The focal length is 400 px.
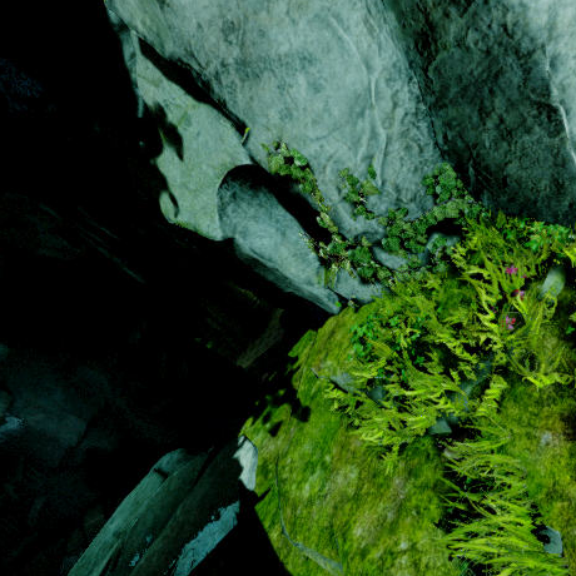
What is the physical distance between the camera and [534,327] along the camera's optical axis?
2.97 m

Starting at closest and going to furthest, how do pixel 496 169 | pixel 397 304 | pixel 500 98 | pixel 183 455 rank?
1. pixel 500 98
2. pixel 496 169
3. pixel 397 304
4. pixel 183 455

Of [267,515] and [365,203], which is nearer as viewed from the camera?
[365,203]

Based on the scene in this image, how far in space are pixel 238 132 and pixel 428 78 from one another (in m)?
1.96

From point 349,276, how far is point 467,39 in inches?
102

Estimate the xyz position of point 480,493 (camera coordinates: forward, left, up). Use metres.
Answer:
(2.10, -1.01, -1.08)

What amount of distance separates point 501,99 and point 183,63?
281cm

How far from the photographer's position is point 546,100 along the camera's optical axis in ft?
8.52

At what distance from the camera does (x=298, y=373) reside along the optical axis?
27.1 feet

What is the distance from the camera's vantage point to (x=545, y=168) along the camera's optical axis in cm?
300

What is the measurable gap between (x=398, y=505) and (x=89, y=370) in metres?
20.2

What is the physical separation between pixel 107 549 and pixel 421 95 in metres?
13.2

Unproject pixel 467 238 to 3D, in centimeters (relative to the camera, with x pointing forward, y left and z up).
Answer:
(392, -179, 50)

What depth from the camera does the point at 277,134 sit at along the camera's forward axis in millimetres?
3789

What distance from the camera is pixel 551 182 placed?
3049mm

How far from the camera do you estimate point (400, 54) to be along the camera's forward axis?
318cm

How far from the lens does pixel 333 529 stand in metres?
4.30

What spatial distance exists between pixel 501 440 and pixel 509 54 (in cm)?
241

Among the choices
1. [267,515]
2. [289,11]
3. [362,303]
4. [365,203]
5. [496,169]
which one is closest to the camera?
[289,11]

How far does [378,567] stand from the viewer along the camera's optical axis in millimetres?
3185

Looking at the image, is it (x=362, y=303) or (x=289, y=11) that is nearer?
(x=289, y=11)

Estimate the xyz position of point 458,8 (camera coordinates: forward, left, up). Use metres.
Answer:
(2.58, -1.14, 1.86)
